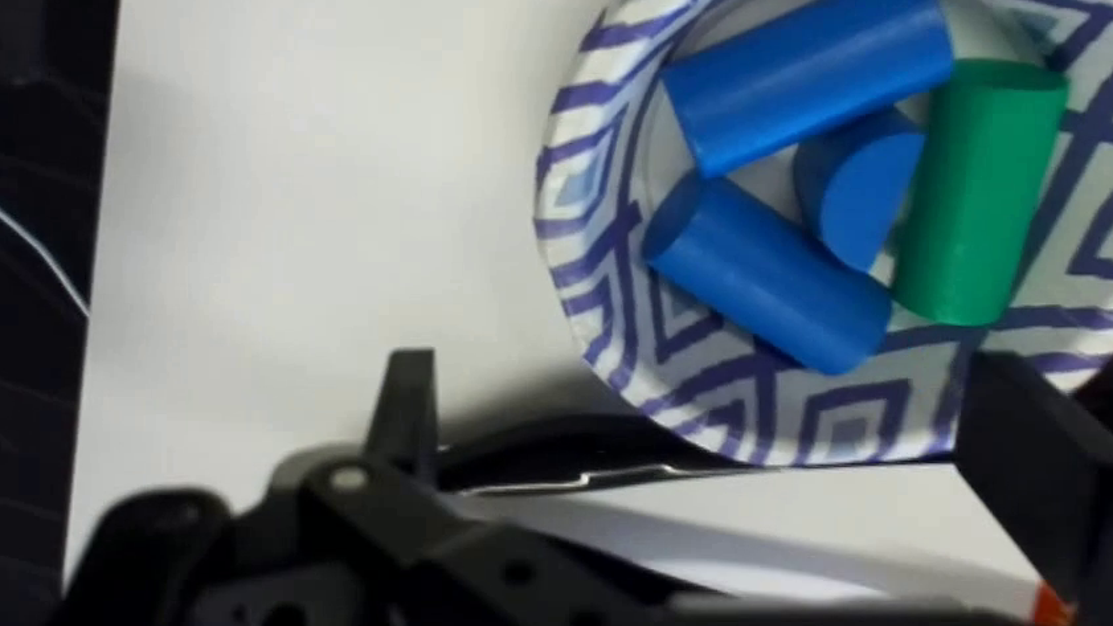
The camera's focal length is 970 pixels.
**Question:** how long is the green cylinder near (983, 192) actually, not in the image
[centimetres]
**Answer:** 6.5

